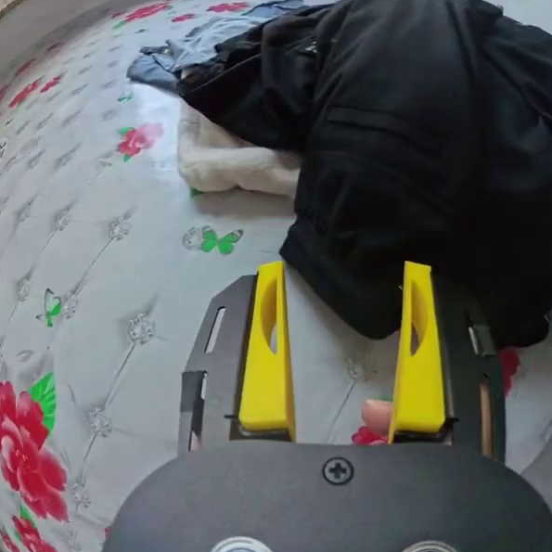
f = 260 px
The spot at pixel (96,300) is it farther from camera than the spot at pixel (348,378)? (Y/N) Y.
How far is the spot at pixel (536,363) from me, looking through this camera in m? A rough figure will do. ~0.25 meters.
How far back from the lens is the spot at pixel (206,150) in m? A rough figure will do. ~0.35 meters.
